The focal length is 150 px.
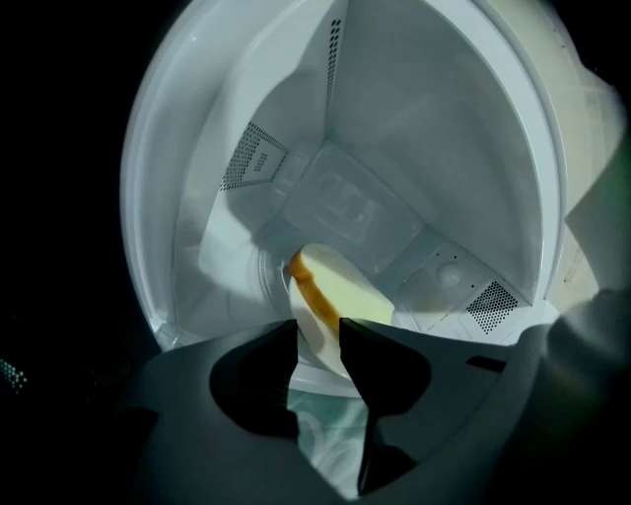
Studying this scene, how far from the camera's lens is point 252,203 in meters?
0.17

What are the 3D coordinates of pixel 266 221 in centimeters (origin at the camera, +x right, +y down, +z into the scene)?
(-7.3, -4.0, 21.2)

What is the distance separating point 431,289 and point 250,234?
0.923 feet

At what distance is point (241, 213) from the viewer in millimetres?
145

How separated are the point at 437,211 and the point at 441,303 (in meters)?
0.15

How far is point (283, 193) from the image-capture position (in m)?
0.25

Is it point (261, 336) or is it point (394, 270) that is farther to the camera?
point (394, 270)

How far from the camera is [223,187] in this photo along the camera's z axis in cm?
9.9

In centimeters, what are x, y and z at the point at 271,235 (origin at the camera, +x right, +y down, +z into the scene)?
(-6.3, -1.9, 20.5)

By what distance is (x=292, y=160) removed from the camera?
0.21 metres

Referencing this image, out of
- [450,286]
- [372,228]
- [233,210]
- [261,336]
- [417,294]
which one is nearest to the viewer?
[261,336]

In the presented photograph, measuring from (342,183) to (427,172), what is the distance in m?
0.14

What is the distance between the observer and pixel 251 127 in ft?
0.27

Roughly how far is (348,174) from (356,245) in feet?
0.48

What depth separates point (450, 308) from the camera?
16.4 cm

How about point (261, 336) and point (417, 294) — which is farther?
point (417, 294)

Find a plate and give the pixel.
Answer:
(330, 352)

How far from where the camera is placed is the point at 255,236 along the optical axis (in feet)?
0.56
